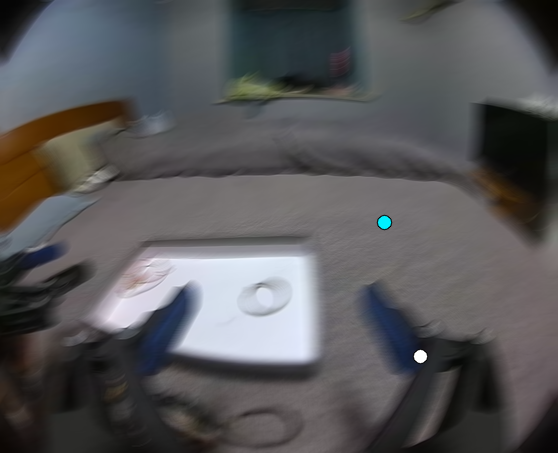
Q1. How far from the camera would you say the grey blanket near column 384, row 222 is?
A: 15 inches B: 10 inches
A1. A

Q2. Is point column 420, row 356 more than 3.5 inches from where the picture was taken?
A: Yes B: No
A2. B

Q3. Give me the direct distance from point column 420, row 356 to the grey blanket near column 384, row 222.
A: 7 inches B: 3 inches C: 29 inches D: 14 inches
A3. D

